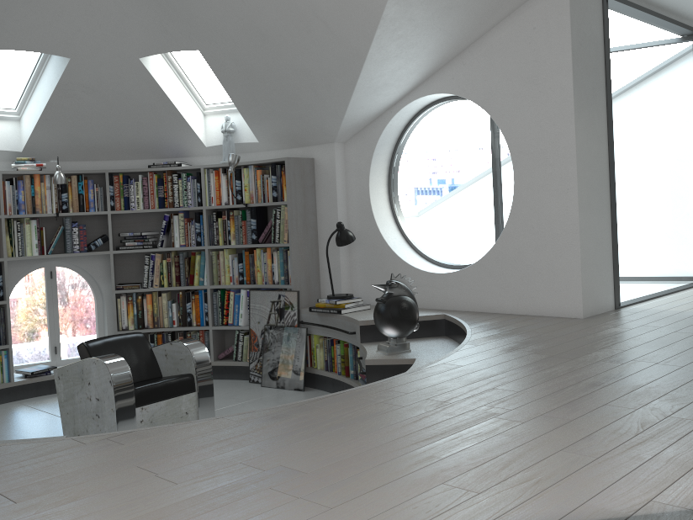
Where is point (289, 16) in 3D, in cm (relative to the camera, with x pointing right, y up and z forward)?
(-40, 173, 524)

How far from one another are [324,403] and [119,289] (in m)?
4.41

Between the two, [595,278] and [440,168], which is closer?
[595,278]

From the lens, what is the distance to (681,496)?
80.9 inches

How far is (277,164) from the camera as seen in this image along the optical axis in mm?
6806

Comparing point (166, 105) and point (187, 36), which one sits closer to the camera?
point (187, 36)

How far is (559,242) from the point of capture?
5.39m

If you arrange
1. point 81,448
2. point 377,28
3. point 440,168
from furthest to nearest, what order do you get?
point 440,168 → point 377,28 → point 81,448

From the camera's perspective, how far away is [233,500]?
2185mm

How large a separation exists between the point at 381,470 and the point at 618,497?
0.70 metres

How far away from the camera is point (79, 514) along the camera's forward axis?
2.13 m

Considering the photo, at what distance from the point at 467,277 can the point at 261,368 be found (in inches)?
84.7

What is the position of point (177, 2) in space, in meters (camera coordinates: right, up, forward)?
(-1.28, 1.94, 5.54)

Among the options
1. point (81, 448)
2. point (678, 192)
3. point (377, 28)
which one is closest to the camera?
point (81, 448)

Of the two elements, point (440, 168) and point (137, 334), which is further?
point (440, 168)

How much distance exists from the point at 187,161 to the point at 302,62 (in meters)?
2.20

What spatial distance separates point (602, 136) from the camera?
555cm

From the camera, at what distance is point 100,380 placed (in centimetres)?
486

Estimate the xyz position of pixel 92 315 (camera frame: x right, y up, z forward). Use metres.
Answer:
(-11.19, -2.42, 32.91)

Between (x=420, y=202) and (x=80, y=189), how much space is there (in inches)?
1190

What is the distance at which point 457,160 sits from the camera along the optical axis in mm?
36273

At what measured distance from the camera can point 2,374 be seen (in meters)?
6.65

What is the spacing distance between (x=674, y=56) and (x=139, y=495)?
1134 inches
